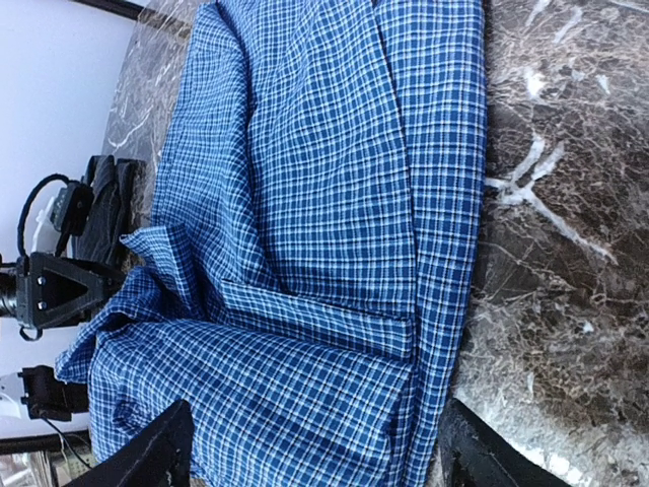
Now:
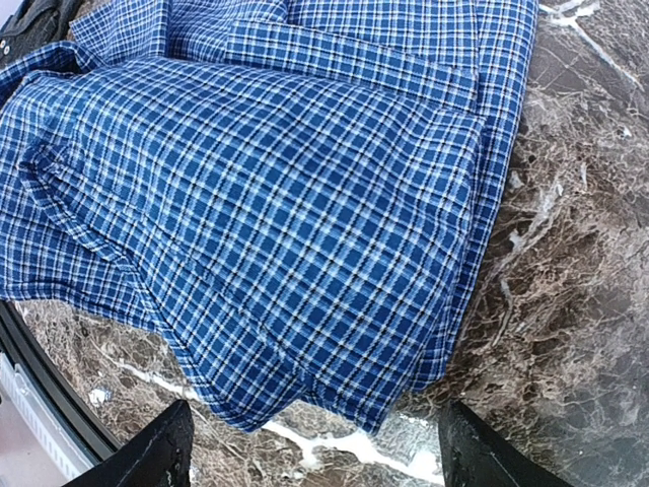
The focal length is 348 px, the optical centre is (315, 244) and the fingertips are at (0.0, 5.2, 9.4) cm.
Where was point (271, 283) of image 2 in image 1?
out of view
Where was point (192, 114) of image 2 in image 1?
[199, 398]
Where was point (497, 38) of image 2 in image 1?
[431, 263]
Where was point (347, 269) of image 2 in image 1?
out of view
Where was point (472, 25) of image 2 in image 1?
[409, 249]
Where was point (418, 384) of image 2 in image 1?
out of view
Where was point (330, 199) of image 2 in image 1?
[280, 461]
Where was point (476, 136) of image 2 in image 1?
[395, 394]
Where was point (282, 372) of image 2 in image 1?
out of view
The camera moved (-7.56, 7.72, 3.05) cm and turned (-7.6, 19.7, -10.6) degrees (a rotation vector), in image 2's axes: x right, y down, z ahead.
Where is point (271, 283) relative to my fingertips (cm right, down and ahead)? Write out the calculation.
Same point in image 1: out of view, so can't triangulate
Depth by eye ≈ 9.3 cm
Right of the camera = (x − centre x) × depth ÷ focal length = (271 − 315) × 9.3 ÷ 348 = -1.2 cm
Down from the camera = (y − centre y) × depth ÷ focal length = (283 − 244) × 9.3 ÷ 348 = 1.0 cm
Offset = (right, down, depth) − fingertips = (-1.2, 1.0, 9.3) − (0.0, 5.2, 9.4) = (-1.2, -4.2, -0.1) cm
Between the fingers? no
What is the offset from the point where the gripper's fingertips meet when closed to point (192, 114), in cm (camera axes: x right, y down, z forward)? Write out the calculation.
Same point in image 1: (199, 398)
Lens distortion: too large to triangulate
Depth by eye ≈ 9.4 cm
Right of the camera ≈ -3.7 cm
Down from the camera ≈ -3.9 cm
Offset = (right, down, depth) − fingertips = (-3.7, -3.9, 9.4) − (0.0, 5.2, 9.4) = (-3.7, -9.1, 0.0) cm
Between the fingers? no
